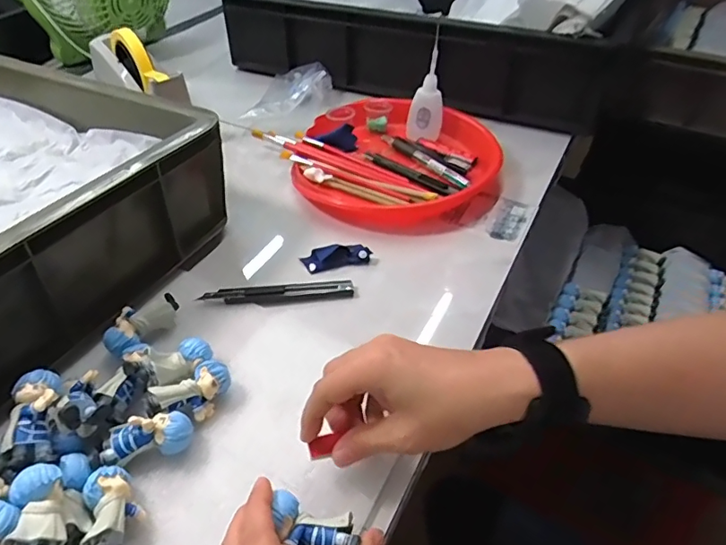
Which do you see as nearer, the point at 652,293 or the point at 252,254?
the point at 252,254

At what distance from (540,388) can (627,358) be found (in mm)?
54

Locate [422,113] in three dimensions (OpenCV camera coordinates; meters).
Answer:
(0.075, -0.203, 0.651)

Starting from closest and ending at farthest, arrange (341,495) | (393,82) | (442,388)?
(442,388), (341,495), (393,82)

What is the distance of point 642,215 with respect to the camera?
88.7 cm

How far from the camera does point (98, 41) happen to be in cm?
67.6

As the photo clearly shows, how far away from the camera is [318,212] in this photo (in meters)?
0.564

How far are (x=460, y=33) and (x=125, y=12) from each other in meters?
0.520

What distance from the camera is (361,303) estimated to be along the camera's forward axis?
1.506ft

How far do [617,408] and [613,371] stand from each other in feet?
0.085

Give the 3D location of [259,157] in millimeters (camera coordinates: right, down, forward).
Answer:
(-135, -149, 649)

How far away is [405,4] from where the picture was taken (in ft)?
3.313

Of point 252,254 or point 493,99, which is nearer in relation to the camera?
point 252,254

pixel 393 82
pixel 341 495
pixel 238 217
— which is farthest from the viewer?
pixel 393 82

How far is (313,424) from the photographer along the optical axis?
12.28 inches

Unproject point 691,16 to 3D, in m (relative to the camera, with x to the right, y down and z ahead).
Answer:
(0.632, -0.494, 1.011)

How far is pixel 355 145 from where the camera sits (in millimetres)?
661

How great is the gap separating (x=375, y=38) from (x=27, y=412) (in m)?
0.623

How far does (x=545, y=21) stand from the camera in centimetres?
64.2

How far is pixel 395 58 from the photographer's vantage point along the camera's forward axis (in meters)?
0.717

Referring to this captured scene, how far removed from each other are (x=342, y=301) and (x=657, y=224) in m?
0.677

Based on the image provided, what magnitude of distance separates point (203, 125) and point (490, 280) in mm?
303

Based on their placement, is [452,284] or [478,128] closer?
[452,284]
